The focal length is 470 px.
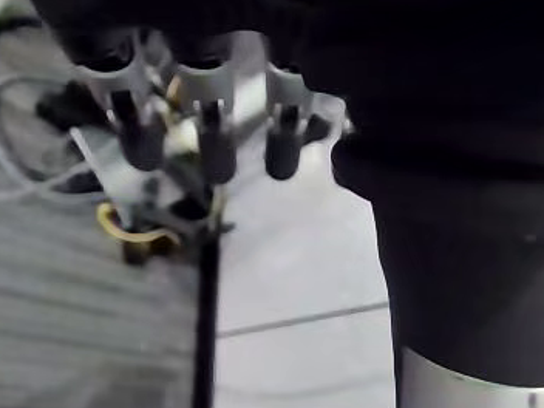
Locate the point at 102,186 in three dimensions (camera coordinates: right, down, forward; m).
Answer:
(-0.266, -0.026, 0.730)

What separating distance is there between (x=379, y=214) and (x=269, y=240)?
2.473 feet

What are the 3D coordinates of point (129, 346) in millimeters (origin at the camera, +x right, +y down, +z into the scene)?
(-228, 227, 706)

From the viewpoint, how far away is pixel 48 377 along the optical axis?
599 mm

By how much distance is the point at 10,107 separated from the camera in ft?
2.275

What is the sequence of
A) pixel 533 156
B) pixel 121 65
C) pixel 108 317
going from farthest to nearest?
pixel 108 317, pixel 121 65, pixel 533 156

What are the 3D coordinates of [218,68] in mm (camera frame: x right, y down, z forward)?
(-17, -43, 158)

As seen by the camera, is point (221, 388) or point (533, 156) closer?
point (533, 156)

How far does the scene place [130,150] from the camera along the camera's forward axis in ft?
0.666

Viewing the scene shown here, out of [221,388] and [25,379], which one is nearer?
[25,379]

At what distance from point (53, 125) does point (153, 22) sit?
72.9cm

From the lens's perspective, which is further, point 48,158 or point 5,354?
point 48,158

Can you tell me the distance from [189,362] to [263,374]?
0.149 m

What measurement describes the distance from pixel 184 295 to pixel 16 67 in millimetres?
449

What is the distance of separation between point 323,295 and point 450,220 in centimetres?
66.4

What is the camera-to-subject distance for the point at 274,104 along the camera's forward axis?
0.534 feet

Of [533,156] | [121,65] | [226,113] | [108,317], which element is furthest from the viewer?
[108,317]

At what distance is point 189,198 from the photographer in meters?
0.861

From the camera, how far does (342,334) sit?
65.4cm

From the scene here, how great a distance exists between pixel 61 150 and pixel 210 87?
2.122 ft

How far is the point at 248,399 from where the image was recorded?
0.714m

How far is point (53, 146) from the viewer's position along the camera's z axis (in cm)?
72.3

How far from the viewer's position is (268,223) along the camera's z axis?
83.0 centimetres
